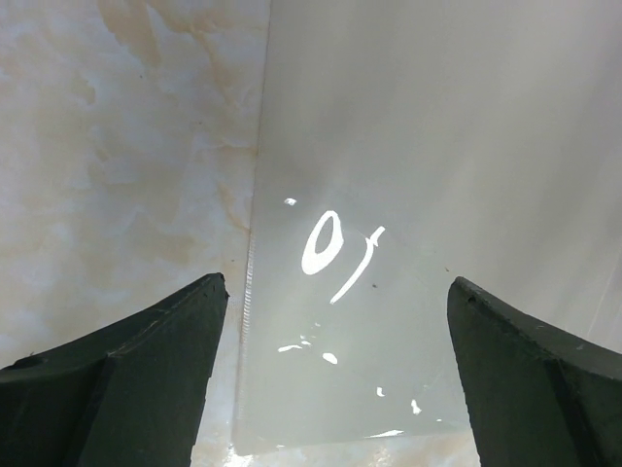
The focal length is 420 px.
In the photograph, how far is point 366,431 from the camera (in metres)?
0.262

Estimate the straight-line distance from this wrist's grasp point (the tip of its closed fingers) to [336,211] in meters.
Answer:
0.069

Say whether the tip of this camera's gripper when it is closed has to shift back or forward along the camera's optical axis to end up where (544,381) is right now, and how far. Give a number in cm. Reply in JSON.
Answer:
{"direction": "back", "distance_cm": 7.2}

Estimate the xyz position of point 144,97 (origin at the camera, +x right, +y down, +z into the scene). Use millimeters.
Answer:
(-68, -56, 176)

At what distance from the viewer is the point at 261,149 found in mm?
193

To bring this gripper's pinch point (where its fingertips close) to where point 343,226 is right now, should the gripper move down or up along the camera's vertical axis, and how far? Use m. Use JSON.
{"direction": "up", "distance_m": 0.023}

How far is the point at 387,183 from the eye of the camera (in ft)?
0.694

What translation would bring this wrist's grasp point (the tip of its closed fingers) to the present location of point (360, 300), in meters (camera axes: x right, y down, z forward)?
(0.019, 0.017, 0.081)

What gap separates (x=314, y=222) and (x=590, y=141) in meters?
0.166

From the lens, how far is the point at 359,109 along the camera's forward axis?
0.197m

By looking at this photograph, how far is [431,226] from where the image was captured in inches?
8.87

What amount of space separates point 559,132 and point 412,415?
0.192 m

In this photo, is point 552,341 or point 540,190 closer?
point 552,341

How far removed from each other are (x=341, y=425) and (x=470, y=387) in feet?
0.509

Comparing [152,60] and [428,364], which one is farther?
[428,364]

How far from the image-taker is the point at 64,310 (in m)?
0.196

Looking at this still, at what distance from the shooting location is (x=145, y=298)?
0.665 feet

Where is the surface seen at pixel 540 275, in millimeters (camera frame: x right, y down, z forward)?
(143, 26, 253)

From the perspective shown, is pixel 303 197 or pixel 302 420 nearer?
pixel 303 197

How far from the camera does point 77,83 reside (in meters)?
0.169

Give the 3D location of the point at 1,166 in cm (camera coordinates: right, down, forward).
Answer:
(-12.3, -2.7, 17.3)

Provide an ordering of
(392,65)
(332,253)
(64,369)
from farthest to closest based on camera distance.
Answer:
(332,253)
(392,65)
(64,369)

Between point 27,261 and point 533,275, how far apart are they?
268 millimetres

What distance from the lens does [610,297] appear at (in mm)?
273

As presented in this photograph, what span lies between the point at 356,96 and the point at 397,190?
0.169ft

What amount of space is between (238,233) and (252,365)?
0.246ft

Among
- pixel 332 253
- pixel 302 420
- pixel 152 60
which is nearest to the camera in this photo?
pixel 152 60
